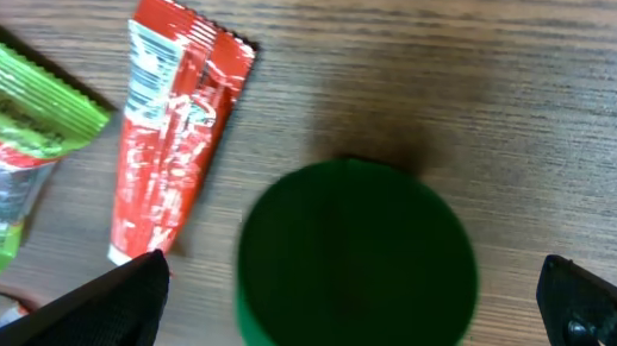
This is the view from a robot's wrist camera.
<question>Passing an item from the spot of the red-and-white packet at 191,58 to the spot of the green packet at 39,119, which image direction does it move: left or right?</question>
<answer>Left</answer>
<question>If a level laser beam moves upward across the image from its bottom, which of the red-and-white packet at 191,58 or the green packet at 39,119 does it cross first?</question>
<answer>The green packet</answer>
<question>After mirroring the image top-to-bottom, which would appear higher, the red-and-white packet at 191,58 or the green packet at 39,119?</question>
<answer>The green packet</answer>
<question>If the red-and-white packet at 191,58 were shoved straight away from the green packet at 39,119, which way would it slide in the camera's view, right or left?</question>
<answer>Right</answer>
